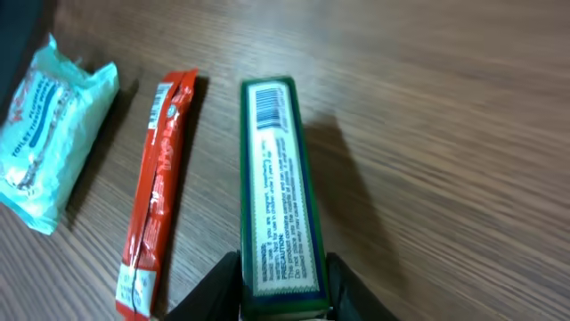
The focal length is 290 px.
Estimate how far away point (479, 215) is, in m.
0.115
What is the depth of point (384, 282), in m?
0.124
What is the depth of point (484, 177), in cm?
11.6
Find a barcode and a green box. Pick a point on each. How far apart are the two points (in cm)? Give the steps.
Barcode: pixel (268, 107), depth ~ 10.7 cm
Green box: pixel (272, 196), depth ~ 8.9 cm
Offset in the image plane ~ 3.1 cm
Depth offset = 10.7 - 8.9 = 1.8 cm
Total distance = sqrt(offset in the image plane**2 + depth offset**2) = sqrt(3.1**2 + 1.8**2) = 3.6 cm
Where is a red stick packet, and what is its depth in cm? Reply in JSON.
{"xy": [156, 188], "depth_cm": 17.1}
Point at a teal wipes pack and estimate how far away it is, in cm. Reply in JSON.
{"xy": [49, 144], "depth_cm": 19.2}
